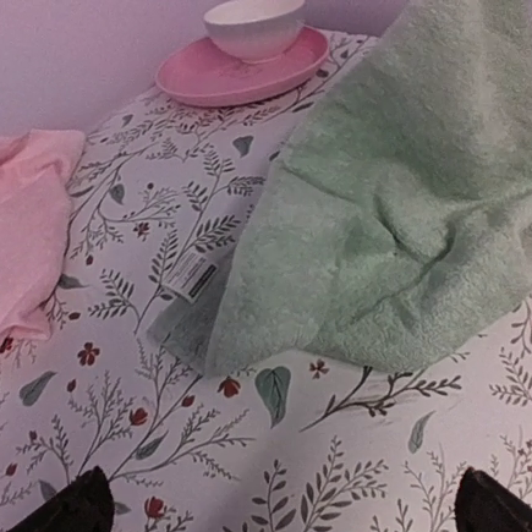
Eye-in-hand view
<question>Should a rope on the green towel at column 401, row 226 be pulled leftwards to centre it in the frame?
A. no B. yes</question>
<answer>B</answer>
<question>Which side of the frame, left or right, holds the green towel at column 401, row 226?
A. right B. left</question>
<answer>A</answer>
